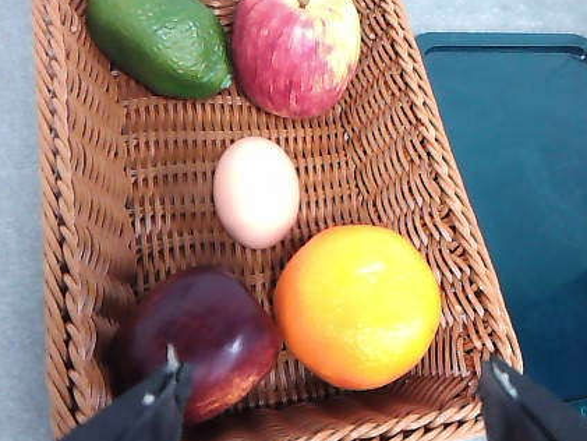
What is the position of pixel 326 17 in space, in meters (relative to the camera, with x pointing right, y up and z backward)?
(0.017, 0.104, -0.326)

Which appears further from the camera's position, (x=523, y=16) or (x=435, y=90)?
(x=523, y=16)

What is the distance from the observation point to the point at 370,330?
26.7 cm

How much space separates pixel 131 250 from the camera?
0.32m

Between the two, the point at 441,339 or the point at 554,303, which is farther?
the point at 554,303

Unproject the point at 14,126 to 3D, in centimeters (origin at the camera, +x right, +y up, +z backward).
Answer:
(-15.0, 5.1, -35.8)

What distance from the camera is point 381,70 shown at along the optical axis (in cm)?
36.6

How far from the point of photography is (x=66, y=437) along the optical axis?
9.7cm

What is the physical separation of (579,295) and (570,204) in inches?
2.52

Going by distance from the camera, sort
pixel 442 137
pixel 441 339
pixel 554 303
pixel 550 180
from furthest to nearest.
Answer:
1. pixel 550 180
2. pixel 554 303
3. pixel 442 137
4. pixel 441 339

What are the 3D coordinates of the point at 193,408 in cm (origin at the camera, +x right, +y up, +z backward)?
(-3.9, -7.4, -25.2)

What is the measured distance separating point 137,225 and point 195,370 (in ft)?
0.36

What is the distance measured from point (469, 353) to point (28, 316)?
8.30 inches

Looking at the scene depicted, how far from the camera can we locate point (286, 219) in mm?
316

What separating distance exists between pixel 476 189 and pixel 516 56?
126mm

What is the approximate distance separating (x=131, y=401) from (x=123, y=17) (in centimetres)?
26.3

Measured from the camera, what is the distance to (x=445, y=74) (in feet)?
1.42

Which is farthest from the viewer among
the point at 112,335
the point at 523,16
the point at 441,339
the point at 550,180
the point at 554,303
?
the point at 523,16

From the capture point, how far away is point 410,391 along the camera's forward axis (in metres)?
0.30

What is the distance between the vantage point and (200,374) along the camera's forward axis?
249mm

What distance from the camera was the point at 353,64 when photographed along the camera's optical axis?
0.35m

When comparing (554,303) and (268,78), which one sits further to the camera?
(554,303)

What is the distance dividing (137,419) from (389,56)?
0.984ft
